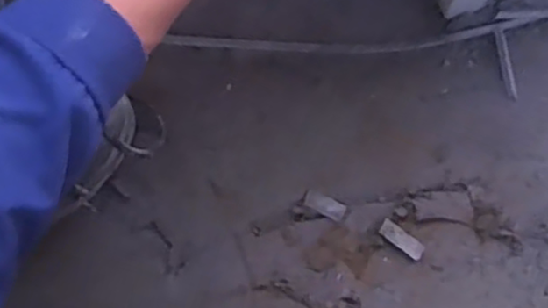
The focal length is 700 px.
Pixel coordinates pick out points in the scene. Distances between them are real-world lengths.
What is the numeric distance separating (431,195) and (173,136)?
0.260 meters

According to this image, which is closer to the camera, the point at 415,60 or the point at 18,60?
the point at 18,60

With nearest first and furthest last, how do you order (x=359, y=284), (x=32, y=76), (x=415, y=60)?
(x=32, y=76), (x=359, y=284), (x=415, y=60)

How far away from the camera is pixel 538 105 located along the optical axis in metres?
0.693

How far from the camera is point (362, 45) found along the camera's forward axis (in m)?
0.717

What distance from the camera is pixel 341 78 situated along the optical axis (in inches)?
27.84

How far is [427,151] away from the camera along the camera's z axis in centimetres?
67.9

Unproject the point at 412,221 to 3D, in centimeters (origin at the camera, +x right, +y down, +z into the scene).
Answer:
(13.1, 6.4, 65.7)

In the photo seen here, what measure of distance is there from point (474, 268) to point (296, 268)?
0.557 ft

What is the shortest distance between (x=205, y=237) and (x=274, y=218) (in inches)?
2.66

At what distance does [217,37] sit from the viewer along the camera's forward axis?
72.7 cm

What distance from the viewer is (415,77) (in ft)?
2.306

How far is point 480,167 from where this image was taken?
0.673m

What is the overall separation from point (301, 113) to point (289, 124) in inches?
0.62

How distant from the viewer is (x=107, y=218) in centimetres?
66.8

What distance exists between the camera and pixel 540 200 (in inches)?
26.45

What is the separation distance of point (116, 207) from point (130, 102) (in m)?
0.103

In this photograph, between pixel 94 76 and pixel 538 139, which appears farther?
pixel 538 139

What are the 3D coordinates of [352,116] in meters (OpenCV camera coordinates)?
(0.079, -0.038, 0.695)

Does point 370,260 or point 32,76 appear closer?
point 32,76

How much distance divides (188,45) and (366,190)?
0.238 metres

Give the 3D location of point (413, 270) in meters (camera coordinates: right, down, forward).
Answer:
(0.130, 0.108, 0.647)

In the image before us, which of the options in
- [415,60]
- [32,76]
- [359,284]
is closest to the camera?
[32,76]
